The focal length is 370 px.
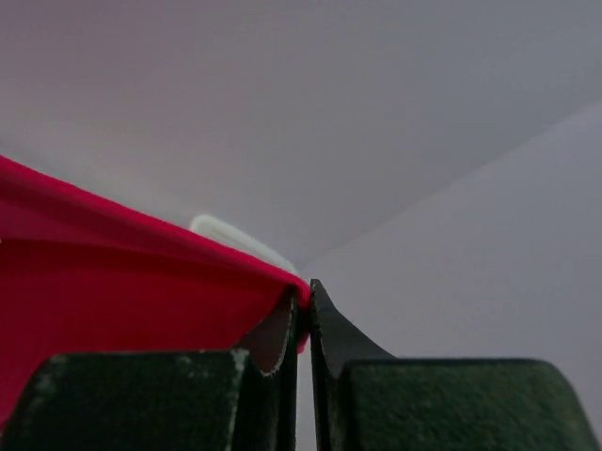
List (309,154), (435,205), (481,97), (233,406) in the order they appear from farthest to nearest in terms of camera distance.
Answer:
(435,205) → (309,154) → (481,97) → (233,406)

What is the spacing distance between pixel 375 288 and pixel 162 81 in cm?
46.7

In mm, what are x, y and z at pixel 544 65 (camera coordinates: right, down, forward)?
(306, -216, 475)

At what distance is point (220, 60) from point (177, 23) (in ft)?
0.203

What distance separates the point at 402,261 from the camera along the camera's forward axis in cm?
64.6

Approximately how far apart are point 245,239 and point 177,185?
0.166 metres

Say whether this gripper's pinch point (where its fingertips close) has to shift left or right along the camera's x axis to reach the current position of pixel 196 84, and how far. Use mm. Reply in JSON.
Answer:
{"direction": "left", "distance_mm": 148}

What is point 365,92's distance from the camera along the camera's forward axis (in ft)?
1.648

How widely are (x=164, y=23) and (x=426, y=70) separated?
330 mm

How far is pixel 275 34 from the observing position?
44.4cm

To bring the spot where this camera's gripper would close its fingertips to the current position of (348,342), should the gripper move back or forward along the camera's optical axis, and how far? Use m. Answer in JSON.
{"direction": "back", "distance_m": 0.066}

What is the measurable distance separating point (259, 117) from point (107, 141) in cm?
23.4

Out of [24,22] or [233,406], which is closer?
[233,406]

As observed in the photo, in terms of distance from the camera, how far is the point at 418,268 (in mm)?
615

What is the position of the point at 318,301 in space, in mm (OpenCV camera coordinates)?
(3, 22, 115)

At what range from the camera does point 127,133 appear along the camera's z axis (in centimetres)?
54.2

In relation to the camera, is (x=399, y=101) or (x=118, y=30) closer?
(x=118, y=30)

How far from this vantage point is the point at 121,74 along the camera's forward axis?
1.558ft

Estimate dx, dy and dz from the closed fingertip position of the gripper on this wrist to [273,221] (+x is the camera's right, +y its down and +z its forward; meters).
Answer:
(-0.064, -0.037, 0.543)

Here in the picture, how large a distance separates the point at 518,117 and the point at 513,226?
6.27 inches

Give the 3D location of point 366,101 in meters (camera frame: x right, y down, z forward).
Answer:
(0.080, -0.181, 0.512)

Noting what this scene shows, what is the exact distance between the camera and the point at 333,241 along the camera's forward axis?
740 mm

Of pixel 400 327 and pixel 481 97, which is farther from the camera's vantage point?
pixel 400 327

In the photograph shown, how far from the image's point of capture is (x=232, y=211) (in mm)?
672

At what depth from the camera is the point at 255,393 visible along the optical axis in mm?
40

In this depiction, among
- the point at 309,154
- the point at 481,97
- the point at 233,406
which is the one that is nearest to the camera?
the point at 233,406

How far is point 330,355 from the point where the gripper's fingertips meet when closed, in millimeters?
75
